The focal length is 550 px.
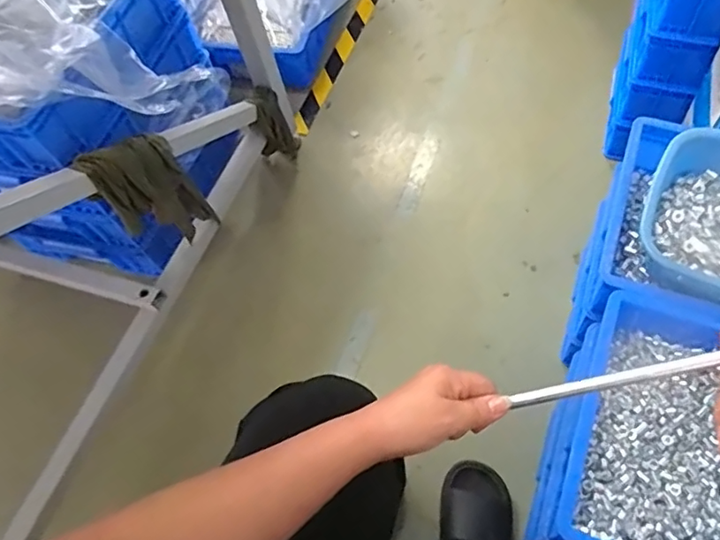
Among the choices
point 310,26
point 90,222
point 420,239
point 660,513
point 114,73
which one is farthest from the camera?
point 310,26

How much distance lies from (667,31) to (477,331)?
2.029 ft

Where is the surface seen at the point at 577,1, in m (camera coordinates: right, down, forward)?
(0.584, -0.718, 1.406)

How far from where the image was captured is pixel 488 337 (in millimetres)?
984

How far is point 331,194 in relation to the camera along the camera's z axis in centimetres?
119.2

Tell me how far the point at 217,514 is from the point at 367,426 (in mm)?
119

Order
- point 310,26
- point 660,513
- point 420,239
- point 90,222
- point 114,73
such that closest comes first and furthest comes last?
1. point 660,513
2. point 114,73
3. point 90,222
4. point 420,239
5. point 310,26

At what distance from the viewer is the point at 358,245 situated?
1.14m

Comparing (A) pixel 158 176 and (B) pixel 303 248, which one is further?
(B) pixel 303 248

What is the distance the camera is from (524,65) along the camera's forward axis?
134.1 cm

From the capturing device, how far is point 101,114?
881 millimetres

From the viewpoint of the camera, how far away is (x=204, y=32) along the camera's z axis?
137.0cm

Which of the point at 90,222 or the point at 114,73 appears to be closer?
the point at 114,73

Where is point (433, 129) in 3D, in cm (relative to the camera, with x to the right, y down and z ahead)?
(17.3, -32.0, 124.7)

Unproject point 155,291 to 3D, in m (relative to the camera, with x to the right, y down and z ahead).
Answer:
(-0.322, 0.035, 0.944)

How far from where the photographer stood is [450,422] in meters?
0.42

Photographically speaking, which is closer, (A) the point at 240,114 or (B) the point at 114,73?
(B) the point at 114,73

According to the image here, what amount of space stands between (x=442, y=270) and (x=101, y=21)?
27.00 inches

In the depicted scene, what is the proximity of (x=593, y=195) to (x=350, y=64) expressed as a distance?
2.217 feet

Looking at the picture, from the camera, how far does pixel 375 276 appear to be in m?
1.10

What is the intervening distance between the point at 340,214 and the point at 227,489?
0.81 m

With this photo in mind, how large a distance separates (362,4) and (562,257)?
34.67 inches

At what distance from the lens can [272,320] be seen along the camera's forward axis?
42.41 inches
